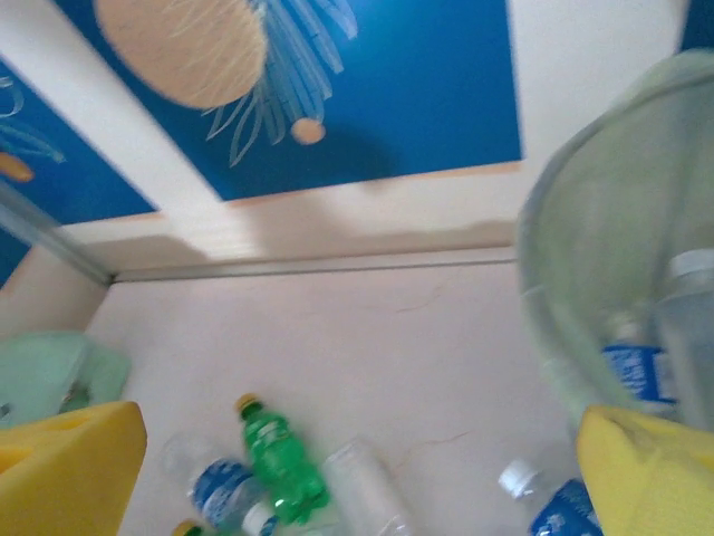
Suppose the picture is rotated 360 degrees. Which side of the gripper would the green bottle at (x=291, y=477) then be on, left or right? left
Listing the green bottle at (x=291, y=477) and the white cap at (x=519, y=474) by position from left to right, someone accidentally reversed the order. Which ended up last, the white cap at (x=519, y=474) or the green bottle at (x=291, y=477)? the green bottle
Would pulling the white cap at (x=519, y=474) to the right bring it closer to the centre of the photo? no
